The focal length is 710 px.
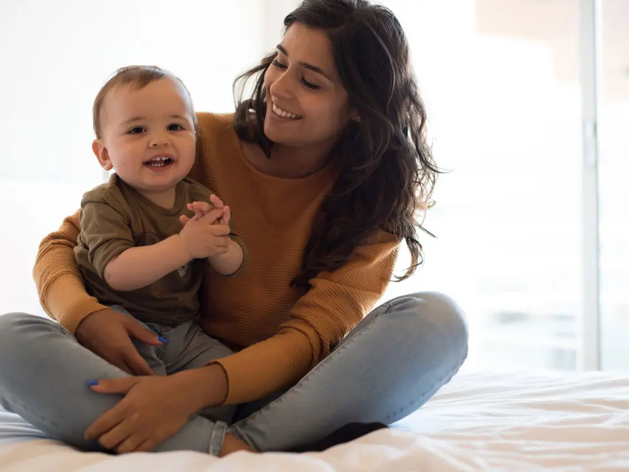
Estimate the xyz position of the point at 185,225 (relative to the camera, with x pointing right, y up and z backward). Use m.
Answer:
(-0.20, 0.02, -1.08)

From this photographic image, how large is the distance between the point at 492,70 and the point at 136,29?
1490 mm

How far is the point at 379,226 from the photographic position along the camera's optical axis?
1411mm

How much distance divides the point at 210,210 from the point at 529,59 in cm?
227

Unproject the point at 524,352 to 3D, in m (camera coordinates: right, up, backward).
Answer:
(0.89, -0.49, -3.02)

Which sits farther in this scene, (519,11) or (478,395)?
(519,11)

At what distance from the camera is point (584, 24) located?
111 inches

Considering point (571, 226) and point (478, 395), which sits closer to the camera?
point (478, 395)

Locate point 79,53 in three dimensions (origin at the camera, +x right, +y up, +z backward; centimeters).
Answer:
(-78, 61, -235)

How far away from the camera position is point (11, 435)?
1052mm

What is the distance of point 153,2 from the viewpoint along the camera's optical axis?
2782 mm

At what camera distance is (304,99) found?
1360 millimetres

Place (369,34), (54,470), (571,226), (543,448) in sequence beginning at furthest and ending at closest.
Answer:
1. (571,226)
2. (369,34)
3. (543,448)
4. (54,470)

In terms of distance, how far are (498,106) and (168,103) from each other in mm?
2153

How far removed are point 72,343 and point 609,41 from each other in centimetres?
249

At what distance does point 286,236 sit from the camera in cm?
141

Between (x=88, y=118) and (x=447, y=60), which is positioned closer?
(x=88, y=118)

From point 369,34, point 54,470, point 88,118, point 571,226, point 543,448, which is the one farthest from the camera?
point 571,226

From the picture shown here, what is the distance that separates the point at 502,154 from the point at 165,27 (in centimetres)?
150

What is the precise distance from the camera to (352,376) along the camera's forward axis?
1.08 metres

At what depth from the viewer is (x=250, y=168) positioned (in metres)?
1.45

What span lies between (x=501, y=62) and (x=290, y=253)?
200 centimetres

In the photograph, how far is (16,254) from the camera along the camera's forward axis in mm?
2110
